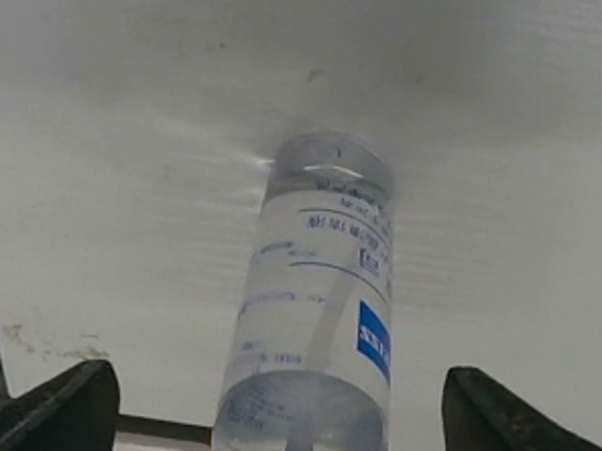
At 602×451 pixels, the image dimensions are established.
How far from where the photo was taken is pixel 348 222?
0.17 m

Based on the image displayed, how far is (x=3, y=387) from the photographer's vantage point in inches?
10.94

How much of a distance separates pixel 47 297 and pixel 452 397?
5.67 inches

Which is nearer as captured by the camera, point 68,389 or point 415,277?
point 68,389

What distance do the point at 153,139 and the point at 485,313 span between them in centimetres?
10.3

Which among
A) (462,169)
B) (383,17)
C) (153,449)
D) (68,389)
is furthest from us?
(153,449)

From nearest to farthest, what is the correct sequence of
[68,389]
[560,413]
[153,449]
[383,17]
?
[68,389]
[383,17]
[560,413]
[153,449]

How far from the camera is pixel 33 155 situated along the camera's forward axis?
8.19 inches

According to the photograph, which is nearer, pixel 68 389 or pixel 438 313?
pixel 68 389

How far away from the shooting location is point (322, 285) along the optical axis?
6.13 inches

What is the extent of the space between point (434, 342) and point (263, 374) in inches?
4.12

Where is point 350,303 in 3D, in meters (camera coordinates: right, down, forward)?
(0.010, 0.015, 0.154)

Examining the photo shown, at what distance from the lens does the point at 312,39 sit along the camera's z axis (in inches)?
7.11

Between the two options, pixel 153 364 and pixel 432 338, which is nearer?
pixel 432 338

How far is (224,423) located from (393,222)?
0.09 metres

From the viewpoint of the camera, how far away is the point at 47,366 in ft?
0.85

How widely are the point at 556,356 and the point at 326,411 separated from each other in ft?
0.39

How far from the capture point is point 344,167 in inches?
7.61

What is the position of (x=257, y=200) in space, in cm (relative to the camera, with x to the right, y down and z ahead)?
(-1.1, -0.6, 20.9)

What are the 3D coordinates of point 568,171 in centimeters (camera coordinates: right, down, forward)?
(6.5, -1.3, 19.3)

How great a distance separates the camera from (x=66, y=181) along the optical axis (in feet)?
0.70

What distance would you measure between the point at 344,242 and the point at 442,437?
119 mm

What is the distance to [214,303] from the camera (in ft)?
0.77
